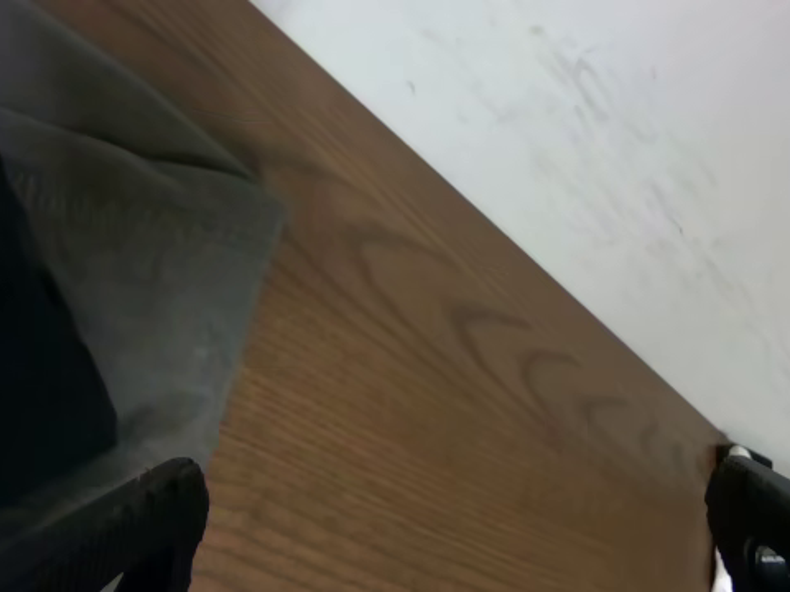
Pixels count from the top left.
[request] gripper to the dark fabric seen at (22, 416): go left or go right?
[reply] left
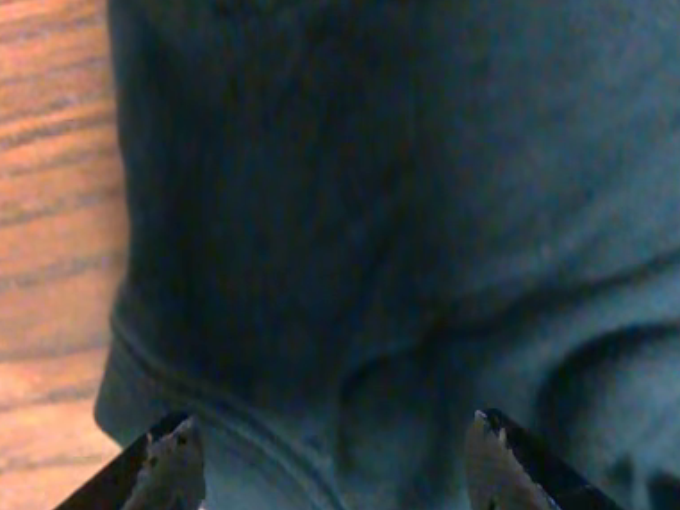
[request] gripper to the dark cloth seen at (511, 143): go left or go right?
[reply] right
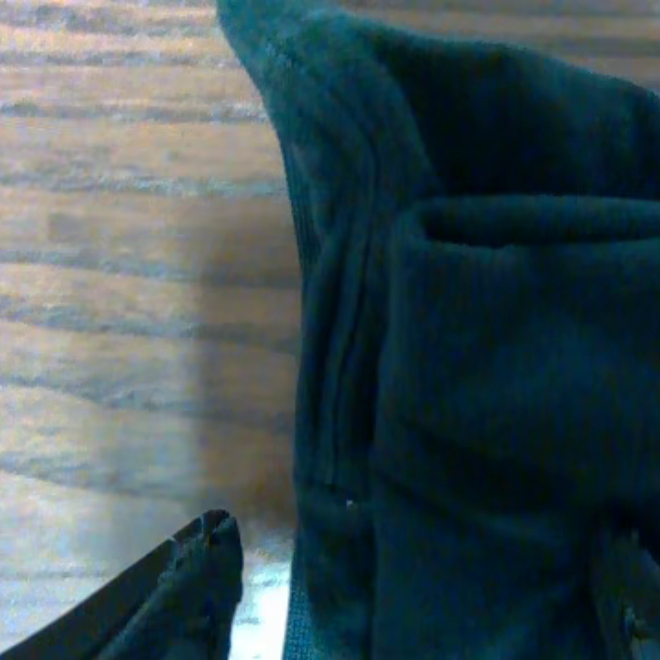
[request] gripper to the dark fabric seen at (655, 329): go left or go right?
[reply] right
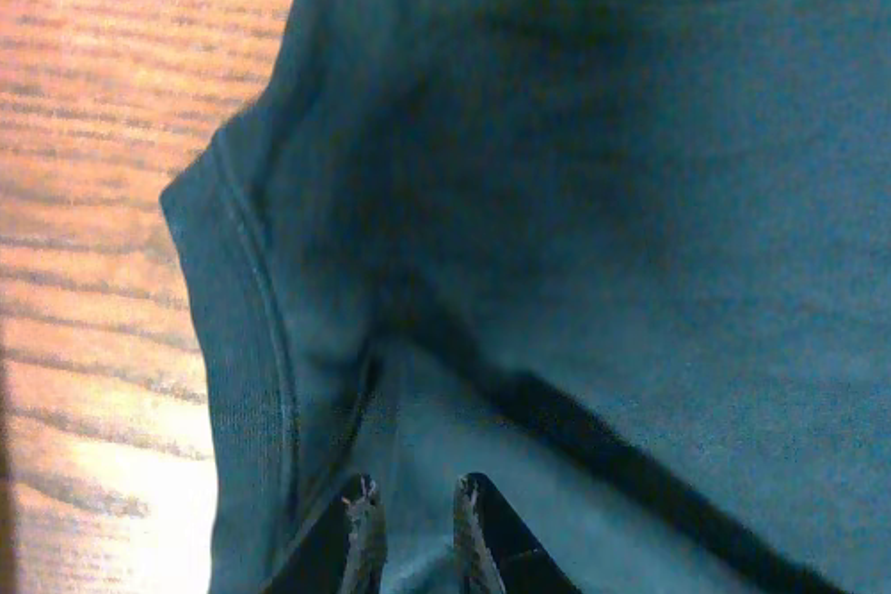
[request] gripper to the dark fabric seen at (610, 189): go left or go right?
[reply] right
